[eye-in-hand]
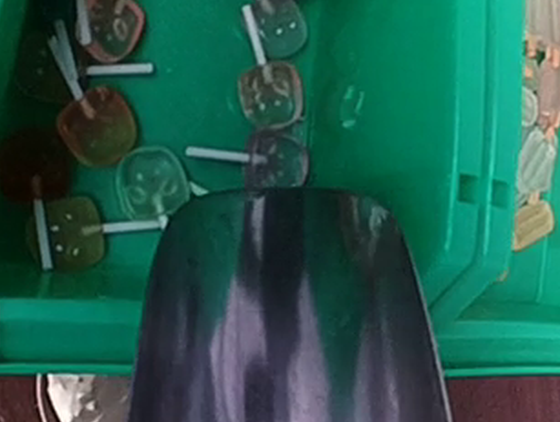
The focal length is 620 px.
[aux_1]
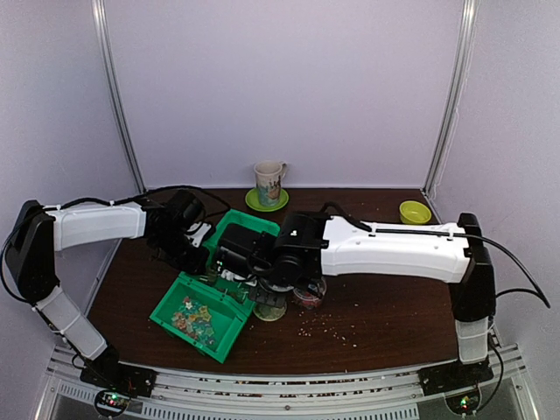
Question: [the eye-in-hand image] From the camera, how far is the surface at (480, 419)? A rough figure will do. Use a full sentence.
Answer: The camera sees the surface at (480, 419) at a depth of 32 cm.

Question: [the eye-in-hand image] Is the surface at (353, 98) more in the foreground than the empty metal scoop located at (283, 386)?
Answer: No.

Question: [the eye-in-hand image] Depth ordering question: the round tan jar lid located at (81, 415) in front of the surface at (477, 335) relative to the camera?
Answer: No.

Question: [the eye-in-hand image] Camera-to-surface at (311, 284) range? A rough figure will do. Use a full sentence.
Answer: The picture puts the surface at (311, 284) at a depth of 11 cm.

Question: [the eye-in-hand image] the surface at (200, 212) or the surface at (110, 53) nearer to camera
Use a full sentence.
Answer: Of the surface at (200, 212) and the surface at (110, 53), the shallower in depth is the surface at (200, 212).

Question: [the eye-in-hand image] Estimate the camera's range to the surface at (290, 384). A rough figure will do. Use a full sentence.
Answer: The picture puts the surface at (290, 384) at a depth of 10 cm.

